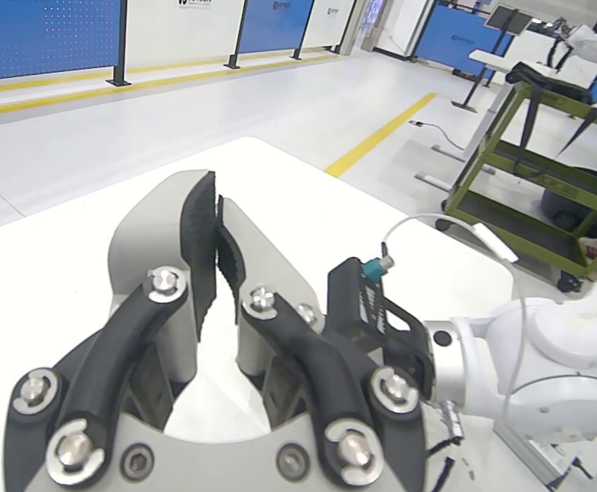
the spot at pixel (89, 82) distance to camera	216.8 centimeters
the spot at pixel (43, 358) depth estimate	32.3 centimeters
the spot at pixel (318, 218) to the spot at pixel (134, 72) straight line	261.7 centimeters
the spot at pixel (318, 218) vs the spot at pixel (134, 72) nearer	the spot at pixel (318, 218)
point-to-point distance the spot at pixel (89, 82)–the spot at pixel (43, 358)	249.3 centimeters
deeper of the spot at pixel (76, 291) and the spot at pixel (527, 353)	the spot at pixel (76, 291)
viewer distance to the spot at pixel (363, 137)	282.6 centimeters
